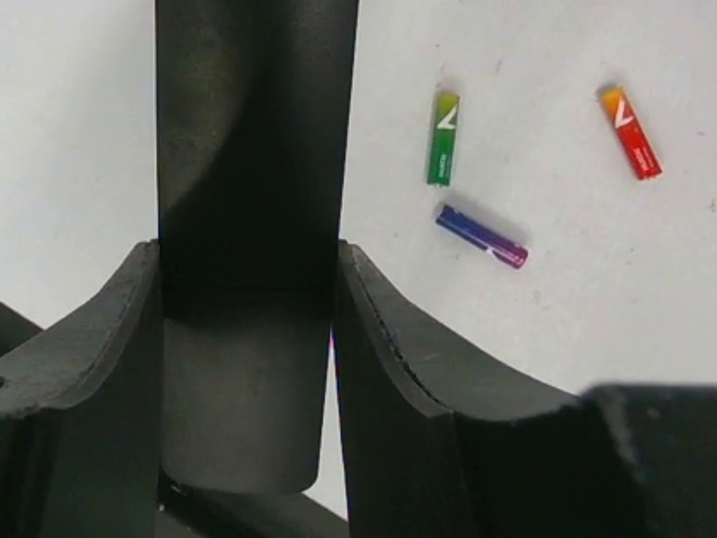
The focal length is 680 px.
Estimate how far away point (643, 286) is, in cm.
30.1
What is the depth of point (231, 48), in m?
0.128
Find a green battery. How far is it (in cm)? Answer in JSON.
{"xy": [447, 103], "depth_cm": 31.3}
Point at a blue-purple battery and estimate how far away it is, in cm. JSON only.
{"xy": [501, 248], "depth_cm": 30.4}
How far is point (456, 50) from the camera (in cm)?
32.0
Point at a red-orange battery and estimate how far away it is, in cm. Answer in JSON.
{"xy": [619, 110], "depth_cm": 30.0}
